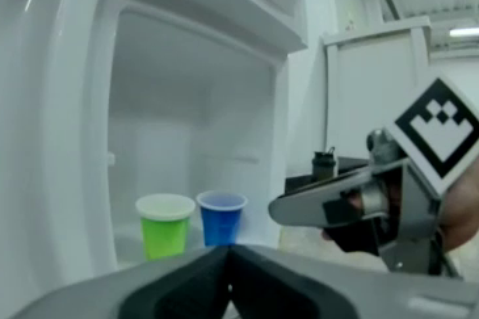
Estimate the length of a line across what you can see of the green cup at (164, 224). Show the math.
Physical size: about 6.0 cm
Endpoints: (141, 229), (191, 220)
Apparent size = sqrt((191 - 141)^2 + (229 - 220)^2) = 51 px
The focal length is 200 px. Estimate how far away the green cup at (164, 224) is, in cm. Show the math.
Distance = focal length * physical size / apparent size = 200 * 6.0 / 51 = 23.5 cm
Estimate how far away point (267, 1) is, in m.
0.21
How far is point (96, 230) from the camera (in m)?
0.14
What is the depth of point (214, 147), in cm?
39.1
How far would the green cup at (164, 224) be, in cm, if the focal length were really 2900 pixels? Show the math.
Distance = focal length * physical size / apparent size = 2900 * 6.0 / 51 = 341.2 cm
